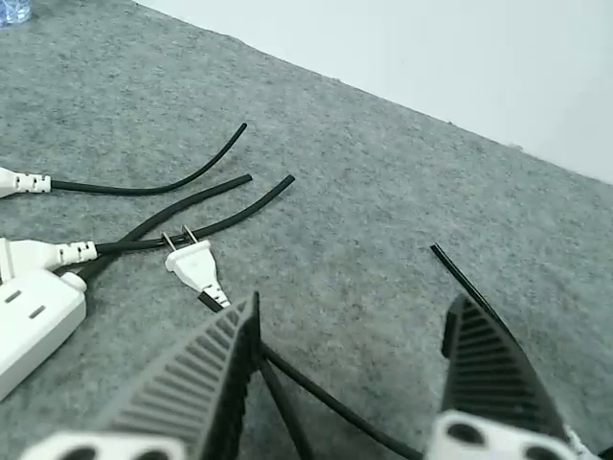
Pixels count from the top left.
### What's the range from the camera to the black lead @ x=326, y=402?
[a] 25 millimetres [b] 179 millimetres [c] 93 millimetres [d] 48 millimetres
[b] 179 millimetres

### Could you check which is nearer to the camera, the surface at x=602, y=79 or the loose plug @ x=196, y=270?
[a] the surface at x=602, y=79 [b] the loose plug @ x=196, y=270
[b] the loose plug @ x=196, y=270

### From where this photo was taken, how far away is the surface at x=74, y=26?
[a] 1109 millimetres [b] 141 millimetres [c] 558 millimetres [d] 280 millimetres
[d] 280 millimetres

